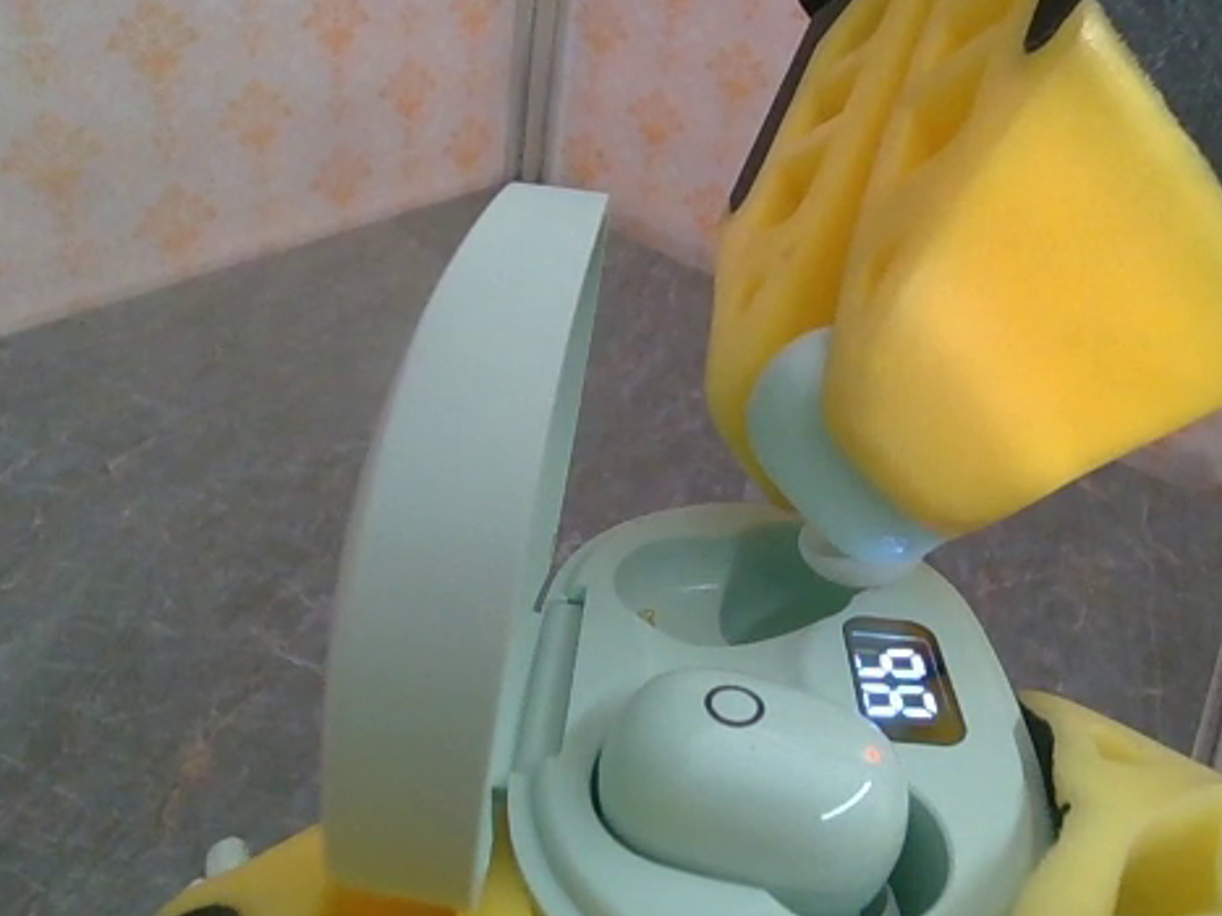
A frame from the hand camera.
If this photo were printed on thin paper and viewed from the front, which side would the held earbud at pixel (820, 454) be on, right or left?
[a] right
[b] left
[a] right
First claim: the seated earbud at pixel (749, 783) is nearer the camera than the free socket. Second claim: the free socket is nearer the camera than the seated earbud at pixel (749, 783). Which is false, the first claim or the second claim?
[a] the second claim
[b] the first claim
[a] the second claim
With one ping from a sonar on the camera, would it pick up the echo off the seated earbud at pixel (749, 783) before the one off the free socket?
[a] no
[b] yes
[b] yes
